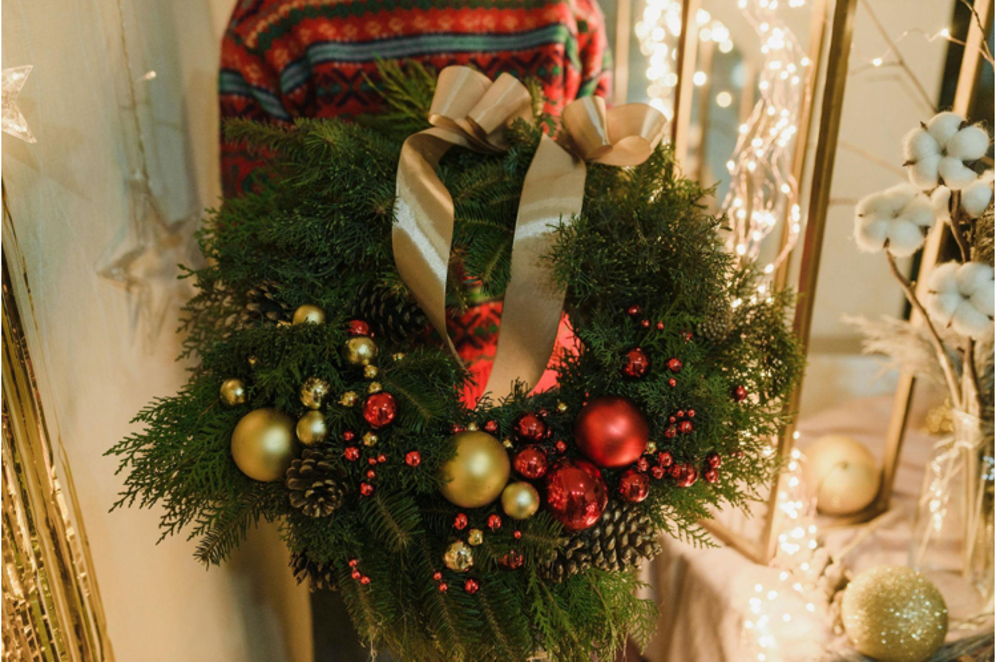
- What gripper opening do I need for the red bauble at pixel (611, 431)? I need it in cm. Round it. Spell it out.
- six centimetres
- For the shiny gold sphere at pixel (475, 469), is its width over 3 centimetres? Reply YES or NO.
- YES
- How long is the pine cone at pixel (607, 544), as best you can tell? I need it in cm. Round it. Spell it out.
- ten centimetres
